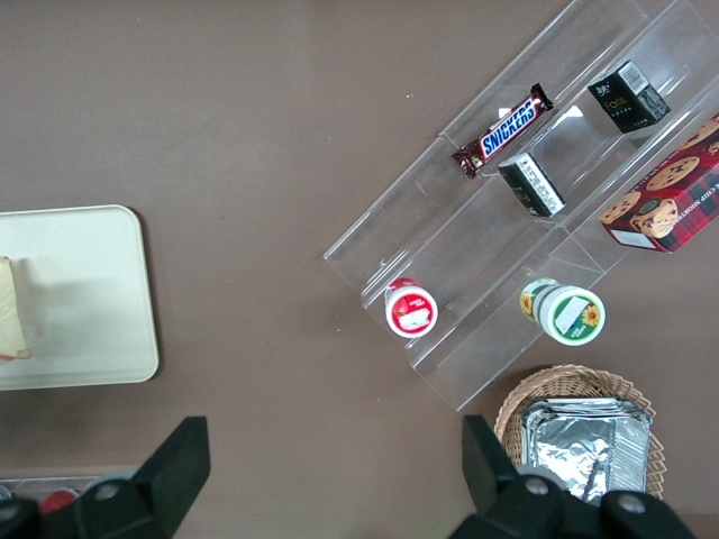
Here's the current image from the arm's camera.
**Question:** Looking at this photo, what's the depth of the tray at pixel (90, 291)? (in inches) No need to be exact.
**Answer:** 25 inches

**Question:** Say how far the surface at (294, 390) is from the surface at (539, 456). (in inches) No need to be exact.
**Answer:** 14 inches

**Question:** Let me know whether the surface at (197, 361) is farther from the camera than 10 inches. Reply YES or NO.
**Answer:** YES

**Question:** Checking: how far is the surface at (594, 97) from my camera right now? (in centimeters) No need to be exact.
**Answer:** 49 centimeters

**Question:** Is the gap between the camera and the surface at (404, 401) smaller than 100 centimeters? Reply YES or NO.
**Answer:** YES

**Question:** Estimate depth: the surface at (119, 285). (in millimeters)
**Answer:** 630 millimeters

